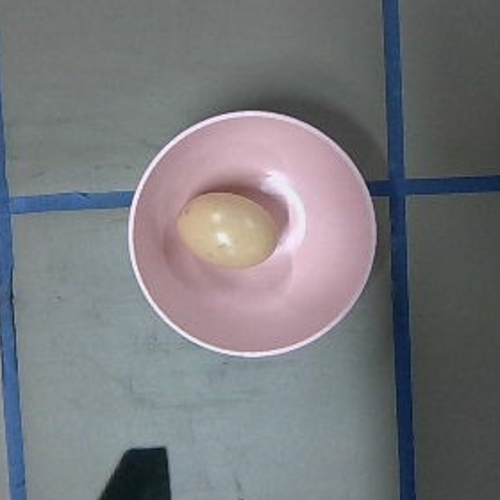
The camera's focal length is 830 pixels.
(1) I'd like the distance from the camera to the brown egg. Measure in cm. Format: JSON
Solution: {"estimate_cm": 47.1}
(2) Planning a pinch grasp on the small pink bowl: how wide is it? Measure in cm. Format: JSON
Solution: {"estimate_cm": 13.4}
(3) Please compute the straight-line distance between the small pink bowl at [258, 311] and the brown egg at [229, 231]. Measure in cm. Format: JSON
Solution: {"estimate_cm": 5.4}
(4) Can I get the width of the brown egg? Measure in cm. Format: JSON
Solution: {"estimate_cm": 5.6}
